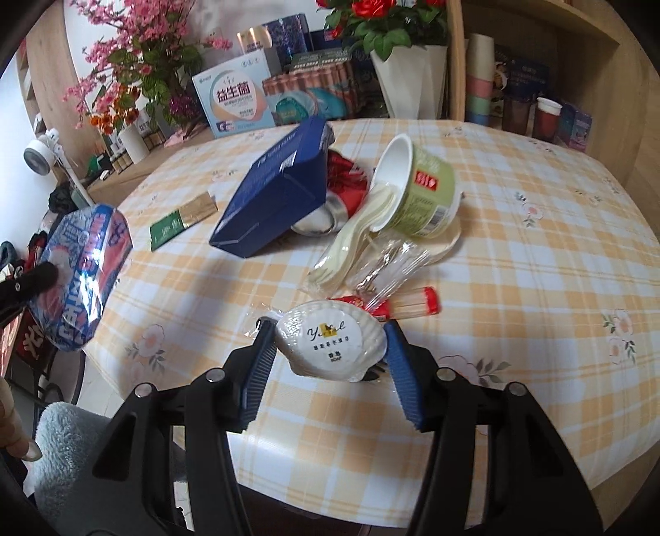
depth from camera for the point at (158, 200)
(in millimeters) 414 mm
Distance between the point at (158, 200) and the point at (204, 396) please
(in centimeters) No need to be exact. 49 cm
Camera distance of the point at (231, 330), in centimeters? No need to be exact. 20 cm
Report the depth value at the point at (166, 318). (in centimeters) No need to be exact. 22 cm
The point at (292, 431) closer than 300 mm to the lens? Yep
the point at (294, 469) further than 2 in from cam Yep
